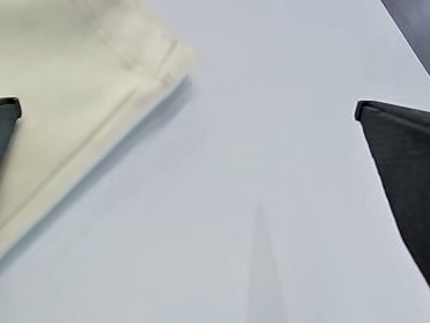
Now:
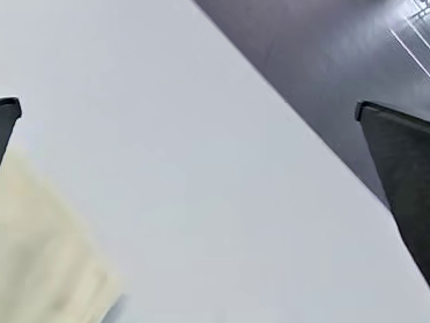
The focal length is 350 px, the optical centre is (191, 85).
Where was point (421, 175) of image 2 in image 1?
on the gripper
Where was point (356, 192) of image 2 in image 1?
out of view
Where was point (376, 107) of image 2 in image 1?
on the gripper
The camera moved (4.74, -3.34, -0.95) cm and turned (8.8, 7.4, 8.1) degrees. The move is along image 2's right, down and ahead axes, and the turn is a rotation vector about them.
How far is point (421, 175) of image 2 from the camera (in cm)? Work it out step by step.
Match in image 1: it moves with the camera, so can't triangulate
Depth ≈ 7.3 cm
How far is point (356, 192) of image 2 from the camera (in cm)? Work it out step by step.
Match in image 1: out of view, so can't triangulate
Depth ≈ 31.4 cm
